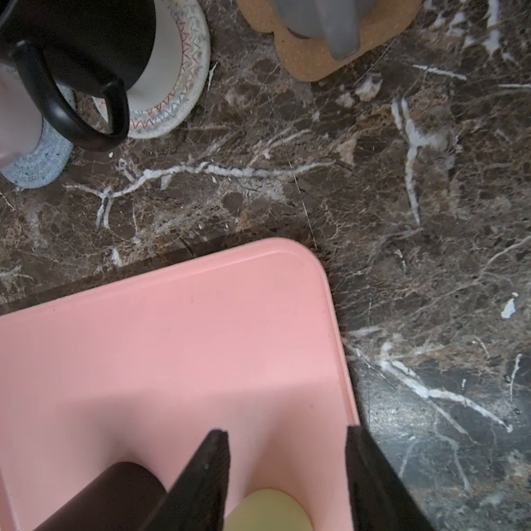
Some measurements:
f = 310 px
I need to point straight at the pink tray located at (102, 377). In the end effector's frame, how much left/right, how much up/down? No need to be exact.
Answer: 16 centimeters left, 11 centimeters down
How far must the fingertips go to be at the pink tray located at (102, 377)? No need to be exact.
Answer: approximately 24 centimeters
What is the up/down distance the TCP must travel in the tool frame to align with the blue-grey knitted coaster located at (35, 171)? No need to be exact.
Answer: 4 centimeters up
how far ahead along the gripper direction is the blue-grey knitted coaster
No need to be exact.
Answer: approximately 21 centimeters
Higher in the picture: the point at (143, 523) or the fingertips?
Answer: the fingertips
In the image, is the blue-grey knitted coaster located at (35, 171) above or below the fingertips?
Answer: above
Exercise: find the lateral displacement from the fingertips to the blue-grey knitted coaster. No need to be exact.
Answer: 21 centimeters left
